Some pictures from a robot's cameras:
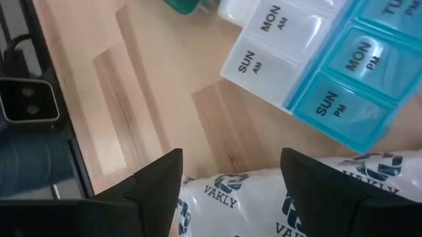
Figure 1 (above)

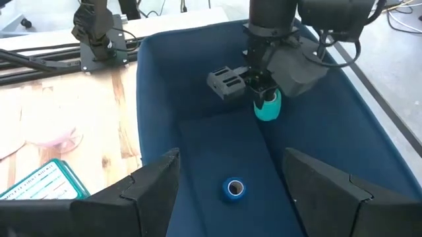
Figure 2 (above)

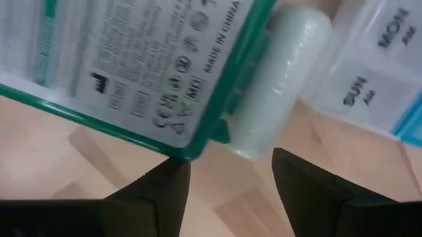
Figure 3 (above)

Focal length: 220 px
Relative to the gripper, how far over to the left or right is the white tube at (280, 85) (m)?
Right: 0.020 m
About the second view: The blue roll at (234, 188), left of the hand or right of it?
Right
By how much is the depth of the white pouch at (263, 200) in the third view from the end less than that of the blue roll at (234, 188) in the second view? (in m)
0.311 m
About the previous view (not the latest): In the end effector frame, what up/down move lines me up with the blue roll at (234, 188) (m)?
Down: 0.227 m
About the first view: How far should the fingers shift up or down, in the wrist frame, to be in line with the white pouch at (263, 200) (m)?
Down: 0.031 m
